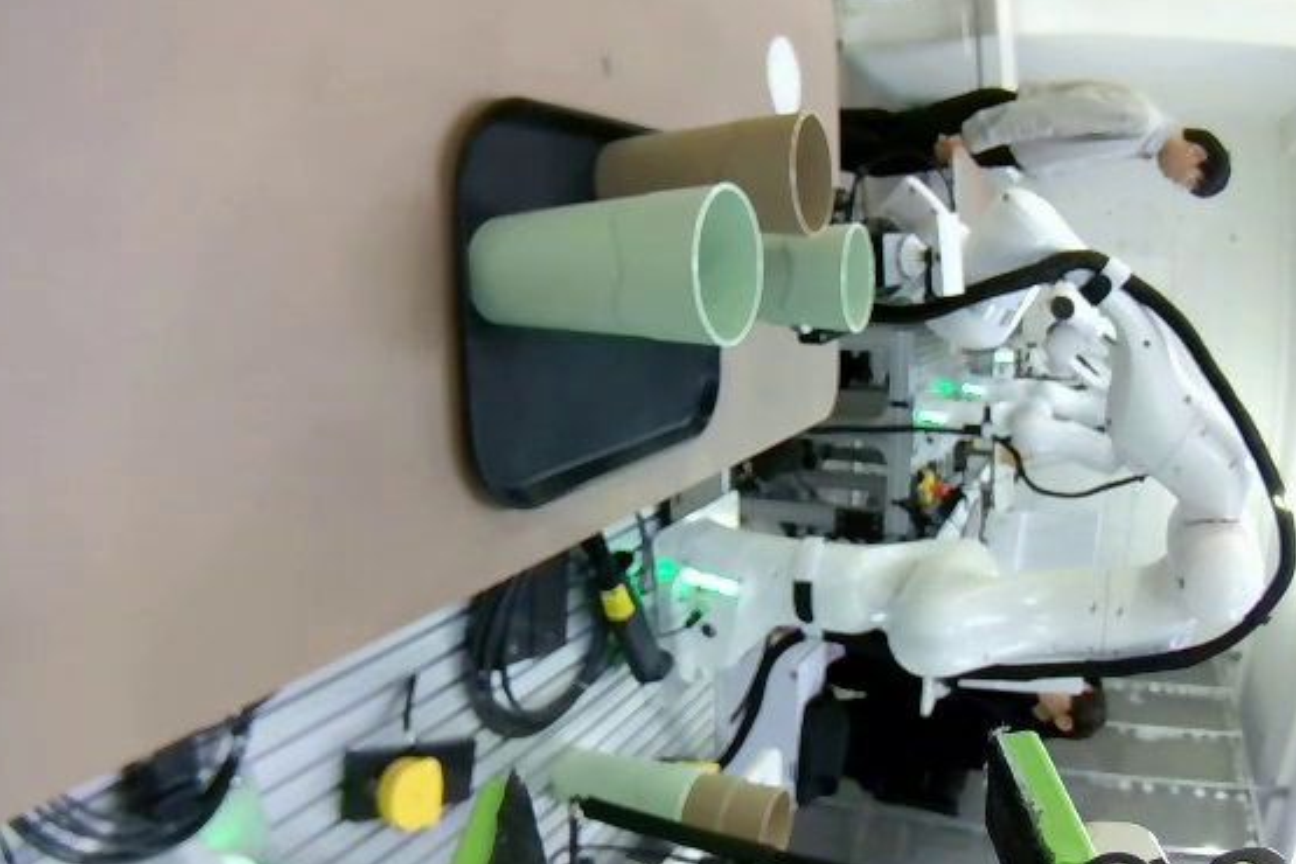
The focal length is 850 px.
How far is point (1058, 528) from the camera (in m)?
2.523
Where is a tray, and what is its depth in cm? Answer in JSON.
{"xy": [566, 409], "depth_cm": 59.5}
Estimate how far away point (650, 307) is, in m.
0.430
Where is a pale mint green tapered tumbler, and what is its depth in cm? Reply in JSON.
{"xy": [655, 265], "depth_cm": 41.6}
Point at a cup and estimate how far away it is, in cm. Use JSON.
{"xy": [774, 157], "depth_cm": 53.0}
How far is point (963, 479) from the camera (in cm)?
275.3
